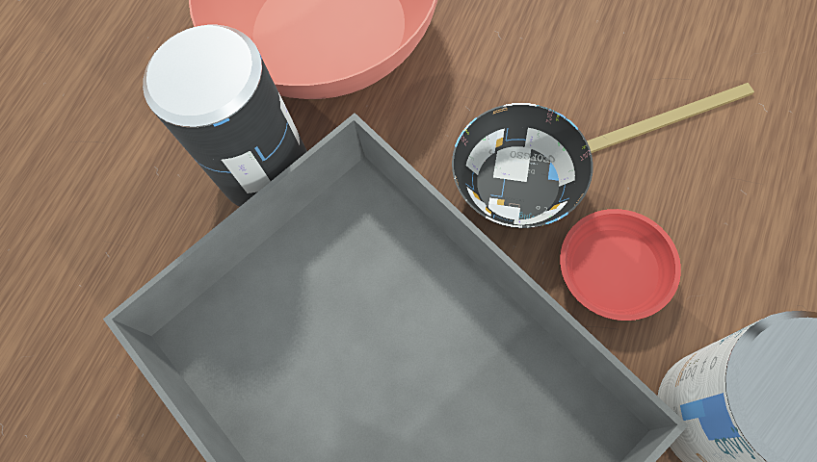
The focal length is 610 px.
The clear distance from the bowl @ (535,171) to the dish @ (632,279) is 1 cm.
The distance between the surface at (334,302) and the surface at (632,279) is 19 cm.
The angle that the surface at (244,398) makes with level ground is 0 deg.
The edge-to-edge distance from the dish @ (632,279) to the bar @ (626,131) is 5 cm.
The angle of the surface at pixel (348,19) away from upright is 90 deg.
